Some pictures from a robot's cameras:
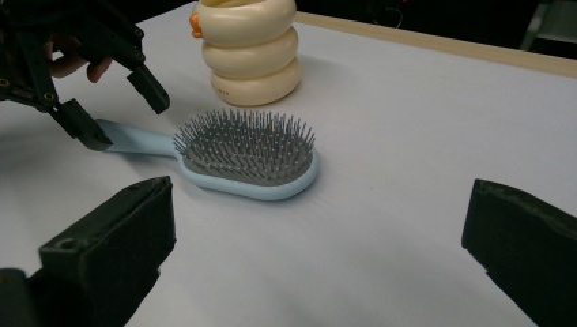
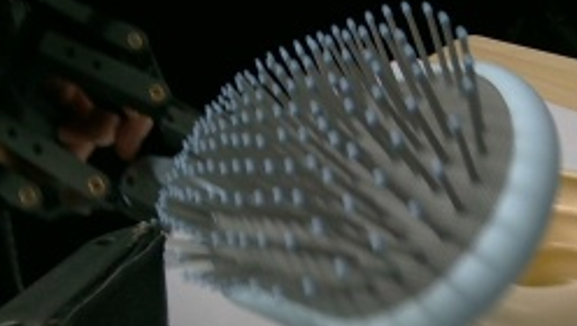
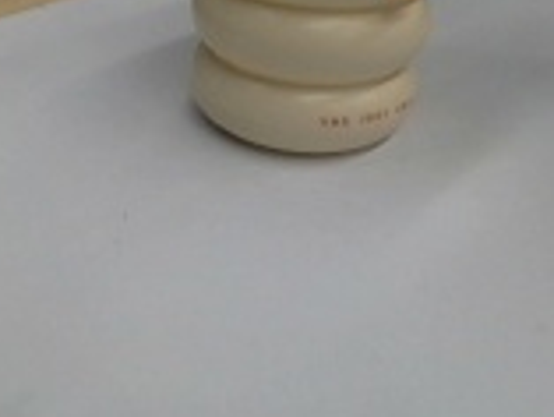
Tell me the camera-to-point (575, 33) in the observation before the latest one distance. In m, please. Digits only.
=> 1.384
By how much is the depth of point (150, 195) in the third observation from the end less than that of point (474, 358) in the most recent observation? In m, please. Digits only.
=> 0.178
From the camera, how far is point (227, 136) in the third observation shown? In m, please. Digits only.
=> 0.344
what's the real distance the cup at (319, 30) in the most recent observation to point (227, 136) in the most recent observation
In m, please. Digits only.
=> 0.071
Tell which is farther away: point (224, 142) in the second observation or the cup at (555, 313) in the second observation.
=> cup at (555, 313) in the second observation
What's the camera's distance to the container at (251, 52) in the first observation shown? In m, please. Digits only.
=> 0.276
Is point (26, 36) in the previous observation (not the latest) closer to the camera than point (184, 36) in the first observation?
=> Yep
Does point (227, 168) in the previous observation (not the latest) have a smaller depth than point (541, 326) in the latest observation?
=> Yep
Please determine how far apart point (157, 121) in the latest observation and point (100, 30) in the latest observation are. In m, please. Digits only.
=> 0.111
